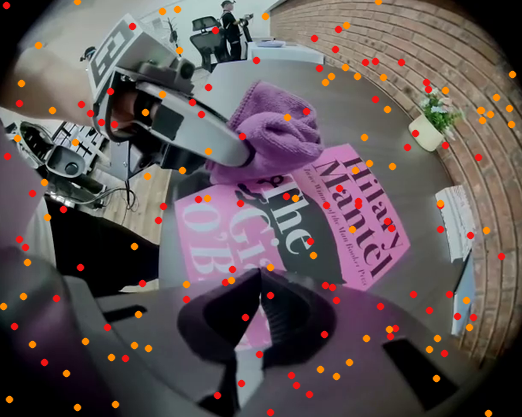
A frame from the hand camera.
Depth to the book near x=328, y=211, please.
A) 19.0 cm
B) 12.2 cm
B)
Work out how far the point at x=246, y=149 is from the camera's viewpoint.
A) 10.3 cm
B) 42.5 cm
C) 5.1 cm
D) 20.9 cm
A)
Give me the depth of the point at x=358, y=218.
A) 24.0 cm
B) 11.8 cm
B)
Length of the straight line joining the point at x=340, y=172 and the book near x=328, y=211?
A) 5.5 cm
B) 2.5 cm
A)
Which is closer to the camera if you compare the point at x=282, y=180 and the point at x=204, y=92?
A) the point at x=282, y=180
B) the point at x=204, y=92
A)
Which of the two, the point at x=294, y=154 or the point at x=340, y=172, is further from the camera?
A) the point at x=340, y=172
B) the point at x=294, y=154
A)
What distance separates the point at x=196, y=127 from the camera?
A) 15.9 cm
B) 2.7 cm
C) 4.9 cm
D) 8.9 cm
D)
